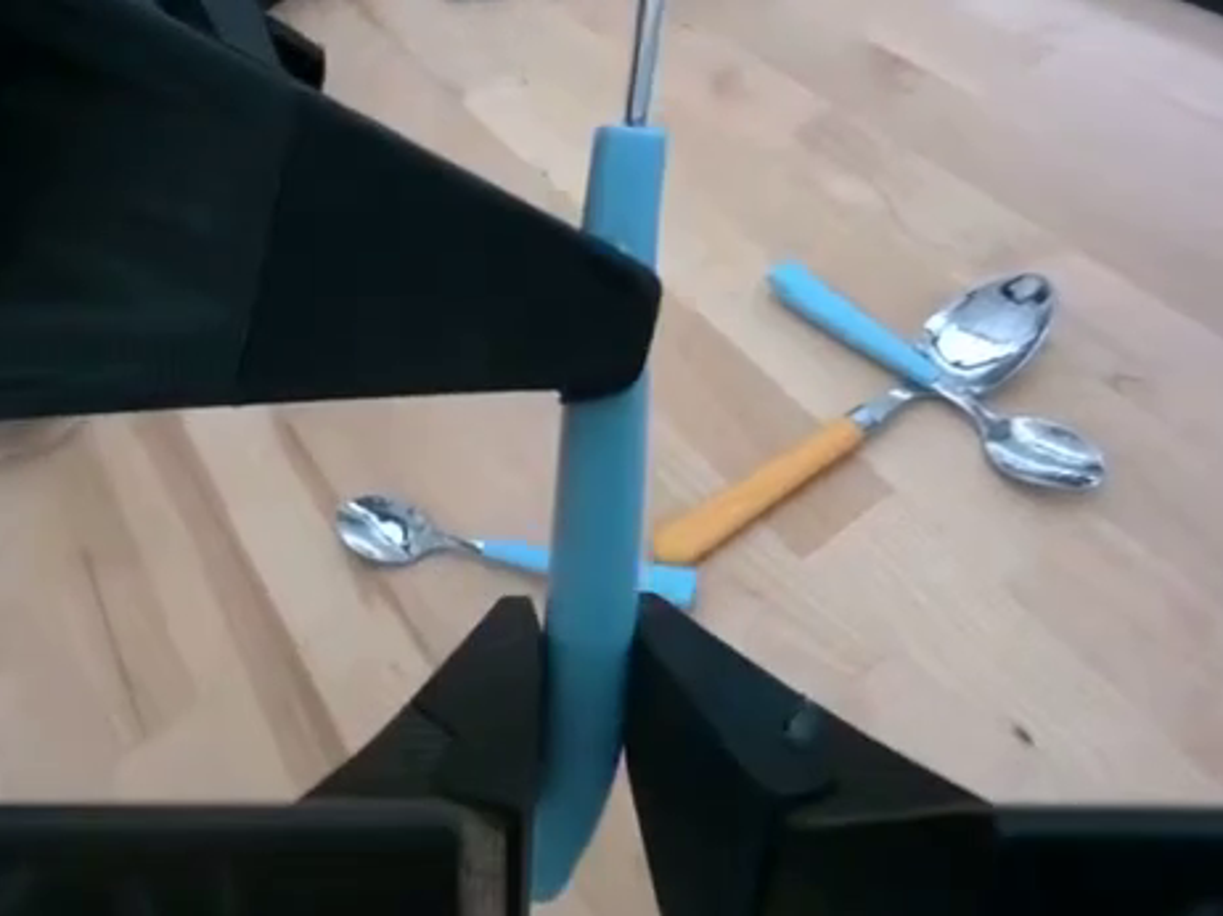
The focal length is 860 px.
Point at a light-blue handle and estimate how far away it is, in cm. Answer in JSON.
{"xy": [811, 300], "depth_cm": 38.0}
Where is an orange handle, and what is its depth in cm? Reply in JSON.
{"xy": [686, 538], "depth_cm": 34.0}
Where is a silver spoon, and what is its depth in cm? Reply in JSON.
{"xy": [1041, 454], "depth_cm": 31.6}
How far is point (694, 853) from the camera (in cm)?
7.6
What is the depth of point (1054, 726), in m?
0.28
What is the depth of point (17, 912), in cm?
3.6
